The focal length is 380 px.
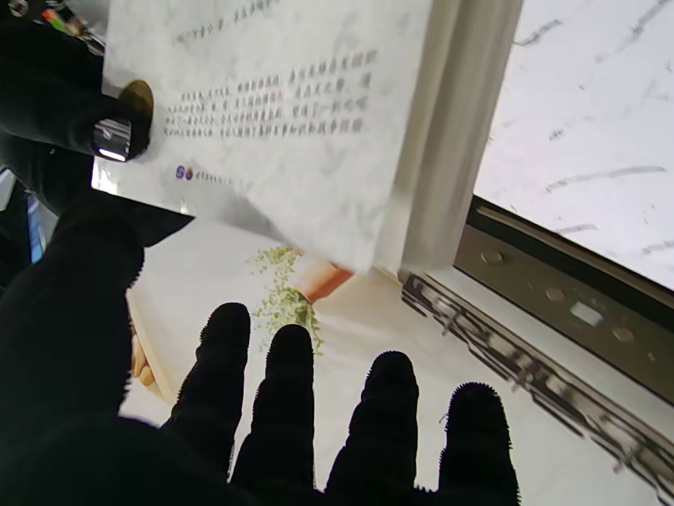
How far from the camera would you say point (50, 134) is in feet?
0.425

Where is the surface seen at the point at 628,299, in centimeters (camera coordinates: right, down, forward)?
(34.3, 5.6, 50.4)

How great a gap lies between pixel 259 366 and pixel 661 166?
53.8cm

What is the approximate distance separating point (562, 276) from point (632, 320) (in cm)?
8.8

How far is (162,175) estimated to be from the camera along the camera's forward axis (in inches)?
5.04

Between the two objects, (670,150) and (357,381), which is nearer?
(670,150)

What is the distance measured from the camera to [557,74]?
0.960ft

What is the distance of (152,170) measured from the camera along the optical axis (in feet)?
0.431

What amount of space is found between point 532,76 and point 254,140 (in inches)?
11.15

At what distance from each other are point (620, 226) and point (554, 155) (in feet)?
0.258

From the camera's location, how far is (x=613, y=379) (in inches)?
18.10

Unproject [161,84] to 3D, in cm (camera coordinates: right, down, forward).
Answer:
(-6.0, -5.7, 12.5)

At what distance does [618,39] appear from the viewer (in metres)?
0.250

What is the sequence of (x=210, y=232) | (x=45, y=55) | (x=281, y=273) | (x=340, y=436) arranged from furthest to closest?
(x=210, y=232) → (x=281, y=273) → (x=340, y=436) → (x=45, y=55)

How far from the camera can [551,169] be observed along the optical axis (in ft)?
1.174

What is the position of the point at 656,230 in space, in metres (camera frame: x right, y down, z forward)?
(0.239, -0.017, 0.324)

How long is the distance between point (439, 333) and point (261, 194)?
501mm

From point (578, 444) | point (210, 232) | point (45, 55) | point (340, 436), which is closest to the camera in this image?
point (45, 55)

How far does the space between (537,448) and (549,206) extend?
0.261 m

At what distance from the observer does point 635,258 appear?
1.185ft

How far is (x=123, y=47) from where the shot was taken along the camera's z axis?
13.7cm

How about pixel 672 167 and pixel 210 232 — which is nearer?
pixel 672 167
